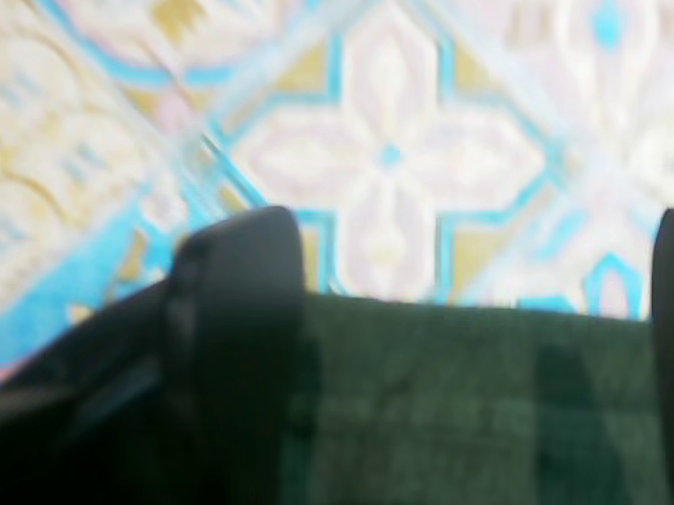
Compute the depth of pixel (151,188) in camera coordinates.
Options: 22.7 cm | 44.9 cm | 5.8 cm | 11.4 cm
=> 22.7 cm
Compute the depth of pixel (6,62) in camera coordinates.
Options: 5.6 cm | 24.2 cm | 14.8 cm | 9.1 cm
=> 24.2 cm
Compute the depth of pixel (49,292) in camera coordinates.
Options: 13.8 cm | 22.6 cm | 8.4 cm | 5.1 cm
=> 22.6 cm
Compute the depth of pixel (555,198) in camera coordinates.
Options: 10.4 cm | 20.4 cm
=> 20.4 cm
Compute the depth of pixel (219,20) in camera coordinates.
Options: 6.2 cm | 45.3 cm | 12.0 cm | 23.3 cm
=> 23.3 cm
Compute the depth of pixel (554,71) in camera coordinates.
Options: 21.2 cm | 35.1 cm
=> 21.2 cm
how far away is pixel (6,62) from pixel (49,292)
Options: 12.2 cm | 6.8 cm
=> 6.8 cm
